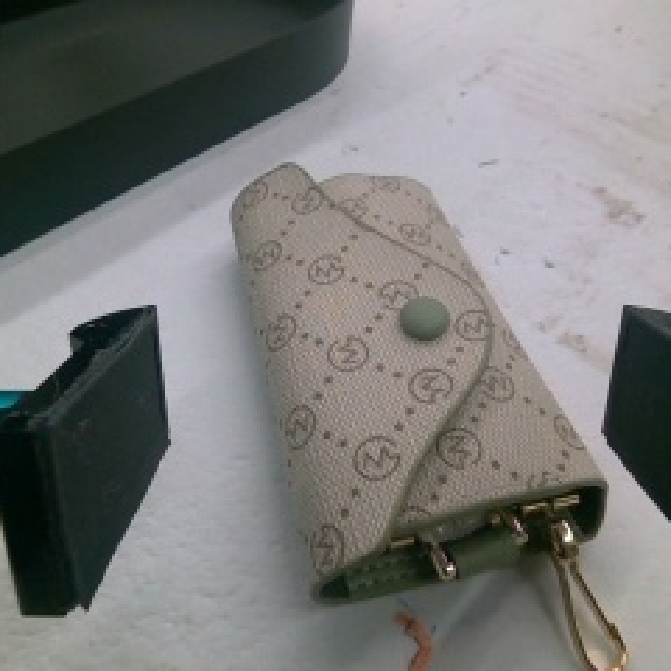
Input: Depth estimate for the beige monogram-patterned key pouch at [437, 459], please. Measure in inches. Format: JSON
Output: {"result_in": 4.4}
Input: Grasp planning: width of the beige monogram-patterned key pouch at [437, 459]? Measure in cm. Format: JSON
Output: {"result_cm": 5.4}
